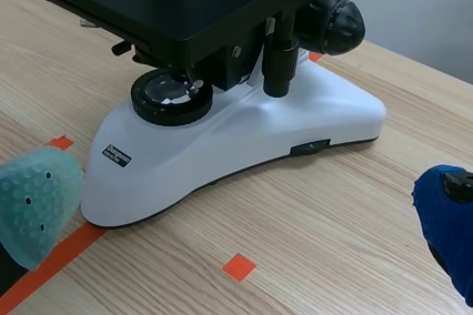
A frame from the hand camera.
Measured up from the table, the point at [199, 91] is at 89 millimeters.
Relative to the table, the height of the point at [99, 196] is 36 millimeters.
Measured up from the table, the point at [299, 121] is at 49 millimeters.
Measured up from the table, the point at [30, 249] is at 216 millimeters.
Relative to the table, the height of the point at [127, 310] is 0 millimeters.
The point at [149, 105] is 86 millimeters above the table.
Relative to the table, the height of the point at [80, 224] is 0 millimeters.
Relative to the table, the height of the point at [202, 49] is 177 millimeters.
